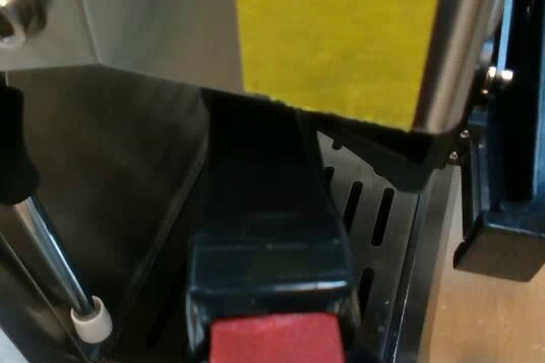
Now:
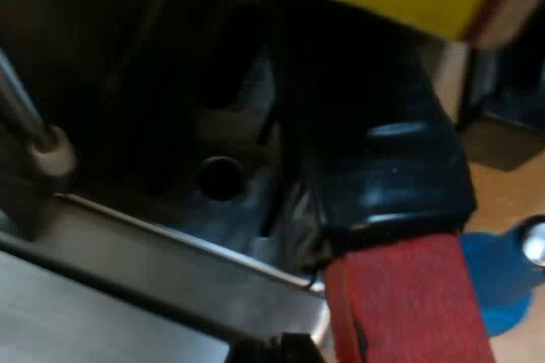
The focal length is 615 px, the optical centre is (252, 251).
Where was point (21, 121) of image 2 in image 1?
[63, 289]
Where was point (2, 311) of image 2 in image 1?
out of view
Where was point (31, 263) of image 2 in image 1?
out of view
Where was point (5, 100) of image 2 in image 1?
[49, 268]
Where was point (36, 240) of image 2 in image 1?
out of view
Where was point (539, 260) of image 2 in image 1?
out of view
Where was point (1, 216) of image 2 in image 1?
out of view
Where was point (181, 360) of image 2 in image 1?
out of view
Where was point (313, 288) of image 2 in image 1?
out of view
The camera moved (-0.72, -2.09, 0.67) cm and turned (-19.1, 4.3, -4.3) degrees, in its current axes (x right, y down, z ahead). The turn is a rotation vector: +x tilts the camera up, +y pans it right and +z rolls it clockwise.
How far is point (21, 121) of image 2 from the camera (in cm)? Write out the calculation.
In image 1: (63, 289)
Lens distortion: small
With the camera's turn undone = (63, 289) rotated by (19.1, -4.3, 4.3) degrees = (7, 60)
Disparity in y = 60 - 121 = -61 px
Pixels from centre = 60 - 251 = -191 px
Depth = (focal length * move down - pixels from centre * move ahead) / disparity = (615 * (-2.09) - (-191) * 0.67) / (-61) = (-1285.35 - (-127.97)) / (-61) = -1157.38 / (-61) = 19.0 cm
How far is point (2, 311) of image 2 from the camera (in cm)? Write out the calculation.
In image 1: out of view, so can't triangulate
Estimated depth ~ 22.6 cm
